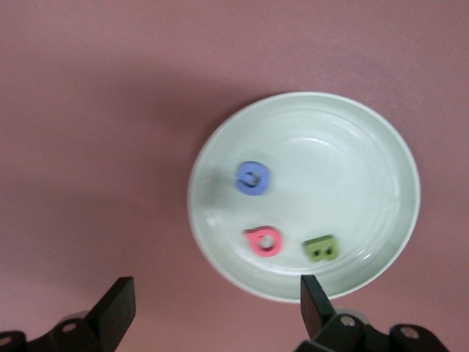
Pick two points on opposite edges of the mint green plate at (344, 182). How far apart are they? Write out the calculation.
Real size ≈ 19.6 cm
Edge pixels: (188, 197), (419, 197)
Size in the image = 419 - 188 = 231 px
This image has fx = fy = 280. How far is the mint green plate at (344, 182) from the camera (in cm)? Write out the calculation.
Depth = focal length * real size / size in the image = 280 * 19.6 / 231 = 23.8 cm
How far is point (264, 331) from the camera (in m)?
0.319
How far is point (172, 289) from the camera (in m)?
0.315
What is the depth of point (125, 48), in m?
0.247
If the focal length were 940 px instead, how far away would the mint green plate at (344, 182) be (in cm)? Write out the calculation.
Depth = focal length * real size / size in the image = 940 * 19.6 / 231 = 79.8 cm
